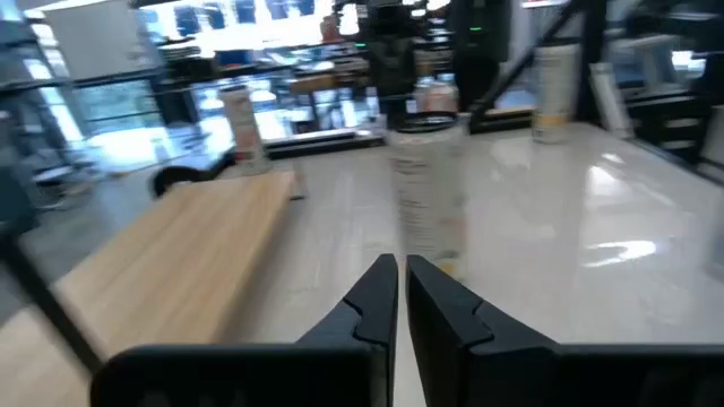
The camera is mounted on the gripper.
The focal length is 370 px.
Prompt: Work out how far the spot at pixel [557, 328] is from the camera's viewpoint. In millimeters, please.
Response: 297

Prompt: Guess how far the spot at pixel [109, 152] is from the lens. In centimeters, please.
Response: 375.7

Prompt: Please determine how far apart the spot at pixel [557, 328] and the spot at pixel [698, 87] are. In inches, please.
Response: 29.5

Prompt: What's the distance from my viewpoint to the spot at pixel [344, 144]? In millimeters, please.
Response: 746

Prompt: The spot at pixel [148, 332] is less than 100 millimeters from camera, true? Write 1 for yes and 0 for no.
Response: 0

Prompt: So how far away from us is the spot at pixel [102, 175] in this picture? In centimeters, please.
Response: 358.0

